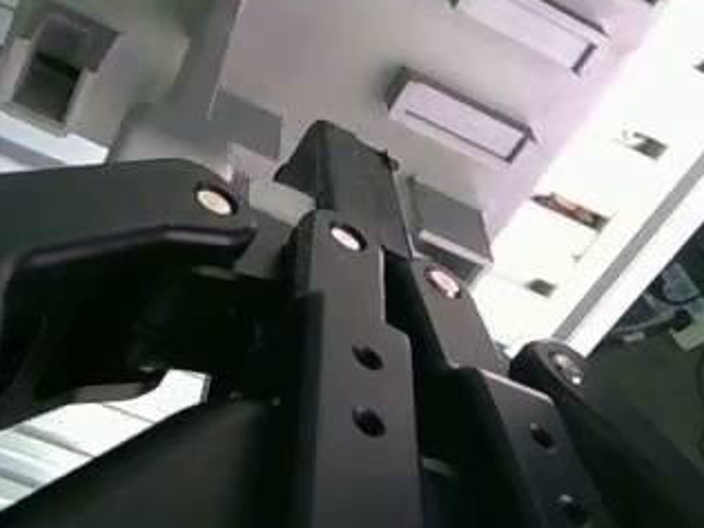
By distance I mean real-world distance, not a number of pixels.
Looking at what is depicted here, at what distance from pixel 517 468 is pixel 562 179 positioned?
0.988 ft

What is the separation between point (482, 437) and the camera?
0.323ft

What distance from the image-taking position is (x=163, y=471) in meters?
0.08

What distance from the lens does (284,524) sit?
0.07m

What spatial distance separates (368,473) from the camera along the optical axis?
0.264 ft

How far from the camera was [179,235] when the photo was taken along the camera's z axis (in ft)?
0.35

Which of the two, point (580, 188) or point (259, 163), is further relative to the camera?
point (580, 188)

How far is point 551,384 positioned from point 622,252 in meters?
0.30

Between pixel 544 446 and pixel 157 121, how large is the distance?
0.14 metres

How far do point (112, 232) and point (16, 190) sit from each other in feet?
0.04

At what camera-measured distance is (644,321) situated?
1445 millimetres

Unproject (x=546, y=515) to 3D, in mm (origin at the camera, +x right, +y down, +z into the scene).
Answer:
(18, 24, 86)

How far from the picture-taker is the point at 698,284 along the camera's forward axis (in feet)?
4.59

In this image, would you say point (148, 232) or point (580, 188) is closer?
point (148, 232)

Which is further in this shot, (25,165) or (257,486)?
(25,165)

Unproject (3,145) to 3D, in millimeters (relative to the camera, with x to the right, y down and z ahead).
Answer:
(-148, -50, 361)

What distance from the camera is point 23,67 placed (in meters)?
0.30

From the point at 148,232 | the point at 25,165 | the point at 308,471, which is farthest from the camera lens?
the point at 25,165

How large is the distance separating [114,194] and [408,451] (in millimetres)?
47

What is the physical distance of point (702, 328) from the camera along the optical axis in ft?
4.82

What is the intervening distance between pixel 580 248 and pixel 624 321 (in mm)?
1114

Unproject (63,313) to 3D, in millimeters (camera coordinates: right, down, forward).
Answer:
(-33, 6, 100)

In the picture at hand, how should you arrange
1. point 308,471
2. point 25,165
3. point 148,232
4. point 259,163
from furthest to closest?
point 25,165, point 259,163, point 148,232, point 308,471
